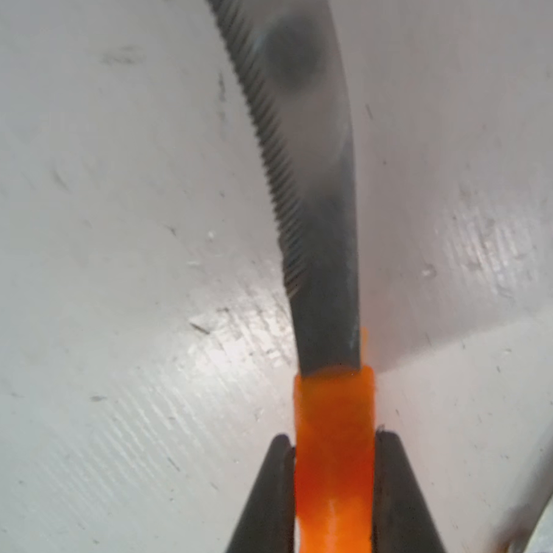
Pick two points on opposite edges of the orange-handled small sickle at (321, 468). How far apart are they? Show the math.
True span ≈ 1.5 cm
Opposite edges: (294, 468), (373, 468)
Span in the image = 373 - 294 = 79 px
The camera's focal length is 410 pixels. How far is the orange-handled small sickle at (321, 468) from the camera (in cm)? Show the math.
Depth = focal length · true span / span in the image = 410 · 1.5 / 79 = 7.8 cm
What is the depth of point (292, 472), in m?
0.08
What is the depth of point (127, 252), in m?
0.10
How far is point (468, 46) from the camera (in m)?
0.07
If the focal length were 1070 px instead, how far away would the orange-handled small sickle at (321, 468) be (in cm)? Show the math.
Depth = focal length · true span / span in the image = 1070 · 1.5 / 79 = 20.3 cm
